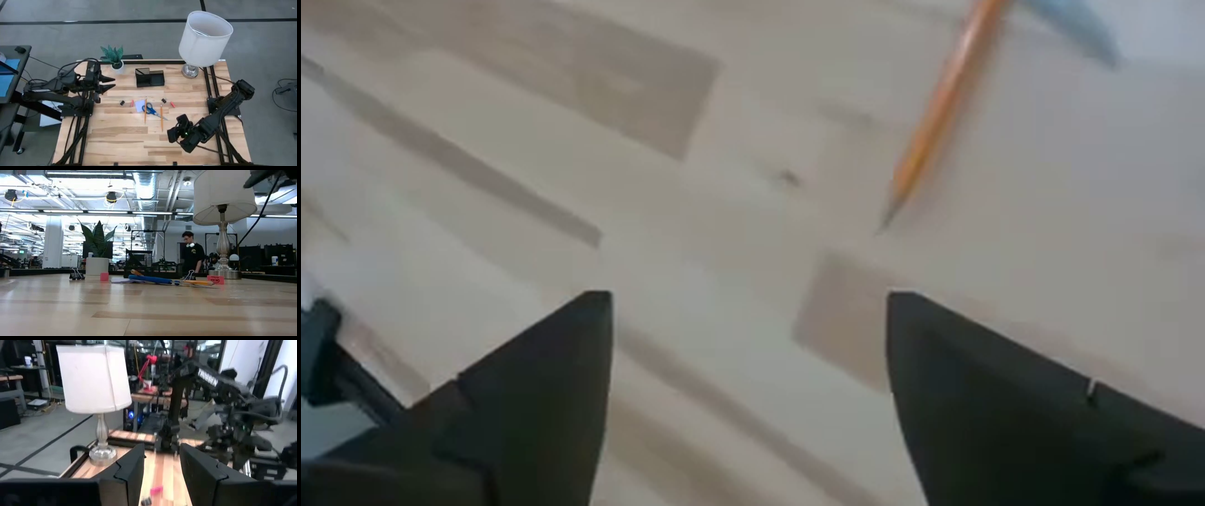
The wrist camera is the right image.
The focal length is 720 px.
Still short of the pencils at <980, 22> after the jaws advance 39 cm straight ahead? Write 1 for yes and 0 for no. 0
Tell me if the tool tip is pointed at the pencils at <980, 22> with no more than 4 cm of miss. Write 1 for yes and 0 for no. 0
